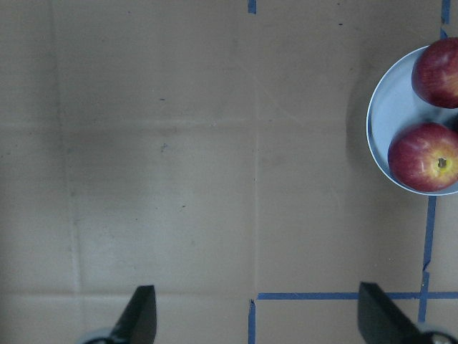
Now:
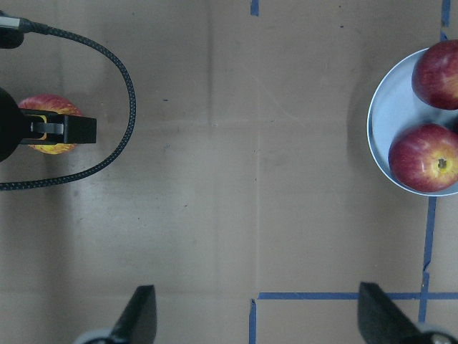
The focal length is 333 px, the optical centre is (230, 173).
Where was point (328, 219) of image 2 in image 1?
[327, 219]
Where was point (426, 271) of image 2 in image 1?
[426, 271]
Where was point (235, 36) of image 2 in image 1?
[233, 35]
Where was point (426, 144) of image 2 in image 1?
[426, 143]
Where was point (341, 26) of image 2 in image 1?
[340, 24]
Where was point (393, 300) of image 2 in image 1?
[393, 300]
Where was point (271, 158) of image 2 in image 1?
[269, 157]
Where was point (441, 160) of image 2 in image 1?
[440, 160]
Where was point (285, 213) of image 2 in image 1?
[283, 213]
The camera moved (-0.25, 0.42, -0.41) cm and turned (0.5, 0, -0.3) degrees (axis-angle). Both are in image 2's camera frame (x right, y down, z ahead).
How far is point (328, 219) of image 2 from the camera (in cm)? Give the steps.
In image 1: (327, 219)
Lens distortion: small
Corrected for the turn = (327, 219) rotated by (-0.5, 0, 0.3) degrees = (327, 222)
Parallax in y = 222 - 219 = 3 px, too small to triangulate
Estimated depth: about 44.7 cm
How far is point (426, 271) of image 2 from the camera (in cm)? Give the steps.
In image 1: (426, 271)
Lens distortion: small
Corrected for the turn = (426, 271) rotated by (-0.5, 0, 0.3) degrees = (426, 275)
Parallax in y = 275 - 271 = 4 px, too small to triangulate
Estimated depth: about 45.4 cm
